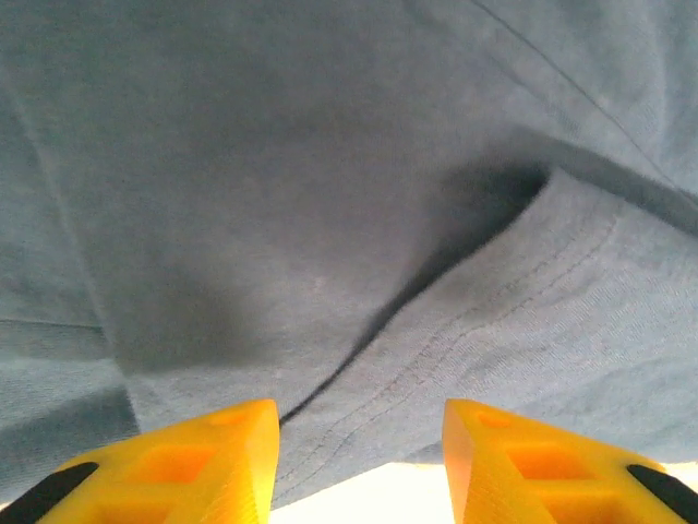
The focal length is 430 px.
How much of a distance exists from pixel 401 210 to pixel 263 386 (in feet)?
0.21

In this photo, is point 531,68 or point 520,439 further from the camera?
point 531,68

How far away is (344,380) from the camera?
0.12 metres

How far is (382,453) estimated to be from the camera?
0.458ft

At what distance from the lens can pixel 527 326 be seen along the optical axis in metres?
0.12

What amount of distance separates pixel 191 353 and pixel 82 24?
77mm

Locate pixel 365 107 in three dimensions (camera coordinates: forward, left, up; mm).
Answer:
(95, -3, 34)

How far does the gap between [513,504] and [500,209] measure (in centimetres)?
7.6

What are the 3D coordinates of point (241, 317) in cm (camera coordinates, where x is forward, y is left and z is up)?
(11.4, 3.0, -1.4)

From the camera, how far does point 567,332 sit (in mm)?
122

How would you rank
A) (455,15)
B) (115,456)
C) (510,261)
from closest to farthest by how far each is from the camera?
(115,456) → (455,15) → (510,261)

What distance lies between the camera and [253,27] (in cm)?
8.4

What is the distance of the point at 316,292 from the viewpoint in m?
0.12

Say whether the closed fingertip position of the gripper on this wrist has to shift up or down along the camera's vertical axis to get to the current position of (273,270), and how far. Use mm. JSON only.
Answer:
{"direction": "up", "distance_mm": 33}

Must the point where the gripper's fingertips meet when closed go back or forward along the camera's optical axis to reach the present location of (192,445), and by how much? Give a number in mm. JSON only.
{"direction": "back", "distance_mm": 22}

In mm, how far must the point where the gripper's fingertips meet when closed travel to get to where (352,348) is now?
31

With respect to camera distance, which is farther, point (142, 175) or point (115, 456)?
point (142, 175)

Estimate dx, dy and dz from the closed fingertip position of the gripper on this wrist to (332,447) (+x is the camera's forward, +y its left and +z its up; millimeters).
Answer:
(40, 8, -22)

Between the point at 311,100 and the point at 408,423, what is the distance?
0.319 ft

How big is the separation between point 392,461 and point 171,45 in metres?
0.13

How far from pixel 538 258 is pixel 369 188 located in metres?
0.05

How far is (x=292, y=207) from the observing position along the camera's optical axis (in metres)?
0.10

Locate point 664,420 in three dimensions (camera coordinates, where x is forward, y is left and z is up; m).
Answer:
(0.181, -0.133, -0.068)

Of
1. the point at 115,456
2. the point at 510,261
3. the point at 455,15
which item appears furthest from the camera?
the point at 510,261

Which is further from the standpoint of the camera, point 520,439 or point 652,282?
point 652,282

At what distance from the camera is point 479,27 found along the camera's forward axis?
0.299ft

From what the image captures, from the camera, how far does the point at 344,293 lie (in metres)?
0.12
